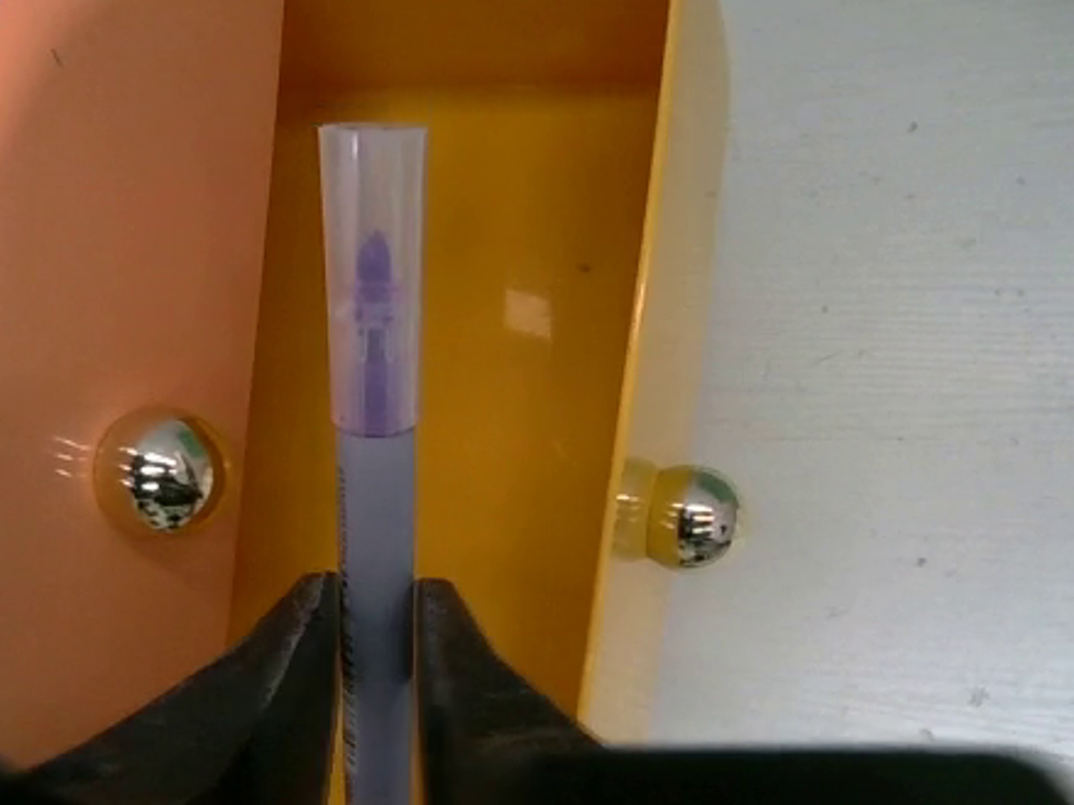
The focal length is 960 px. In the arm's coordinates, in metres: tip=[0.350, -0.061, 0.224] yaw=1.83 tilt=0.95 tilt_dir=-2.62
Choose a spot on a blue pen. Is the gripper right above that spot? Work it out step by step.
Blue pen: at (370, 162)
Going straight down, the gripper lands at: (375, 596)
Offset right in the picture: about 0.013 m
Offset up in the picture: about 0.056 m
Picture right, in the arm's axes = (cos(yaw), sin(yaw)) = (cos(1.83), sin(1.83)) = (-0.256, 0.967)
Picture up, in the arm's axes = (-sin(yaw), cos(yaw)) = (-0.967, -0.256)
Move = offset right * picture right + offset up * picture up = 0.013 * (-0.256, 0.967) + 0.056 * (-0.967, -0.256) = (-0.057, -0.002) m
Goal = tip + move = (0.350, -0.061) + (-0.057, -0.002) = (0.293, -0.063) m
Distance to move = sqrt((-0.057)^2 + (-0.002)^2) = 0.057 m
Lined up (within 0.02 m)? 0.057 >= 0.02, so no
